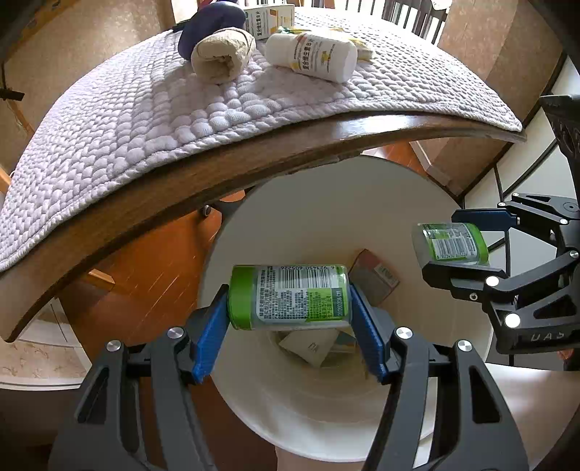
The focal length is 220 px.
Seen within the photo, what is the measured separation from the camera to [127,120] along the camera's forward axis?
0.098 m

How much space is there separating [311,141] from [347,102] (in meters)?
0.036

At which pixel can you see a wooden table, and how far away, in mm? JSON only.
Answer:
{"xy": [253, 159], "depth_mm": 90}

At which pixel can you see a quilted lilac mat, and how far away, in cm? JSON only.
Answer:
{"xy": [144, 120], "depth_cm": 9.6}

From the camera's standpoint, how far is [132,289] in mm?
821

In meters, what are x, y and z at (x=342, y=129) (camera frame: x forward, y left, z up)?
(0.099, -0.026, 0.053)

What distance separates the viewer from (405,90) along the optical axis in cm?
11.4

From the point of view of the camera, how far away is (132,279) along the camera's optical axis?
837 millimetres

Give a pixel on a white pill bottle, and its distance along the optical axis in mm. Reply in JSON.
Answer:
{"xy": [311, 54], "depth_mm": 92}

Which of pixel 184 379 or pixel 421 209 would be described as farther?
pixel 421 209

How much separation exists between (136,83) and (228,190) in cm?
15.4

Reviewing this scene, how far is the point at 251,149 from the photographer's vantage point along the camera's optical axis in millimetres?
91

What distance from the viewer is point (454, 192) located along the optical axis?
1.070m

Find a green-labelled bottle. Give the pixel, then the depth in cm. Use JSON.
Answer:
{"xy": [290, 296], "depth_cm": 9.7}

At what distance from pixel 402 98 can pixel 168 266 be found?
1.000m

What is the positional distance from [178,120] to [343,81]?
95 millimetres

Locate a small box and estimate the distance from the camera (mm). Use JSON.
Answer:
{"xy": [373, 275], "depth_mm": 283}

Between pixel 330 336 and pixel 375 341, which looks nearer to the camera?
pixel 375 341

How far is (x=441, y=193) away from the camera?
0.186 m

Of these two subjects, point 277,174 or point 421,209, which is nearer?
point 277,174

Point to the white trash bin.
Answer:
(326, 202)

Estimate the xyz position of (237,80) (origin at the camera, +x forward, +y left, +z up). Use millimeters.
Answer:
(108, 31, 94)

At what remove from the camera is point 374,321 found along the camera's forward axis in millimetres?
78
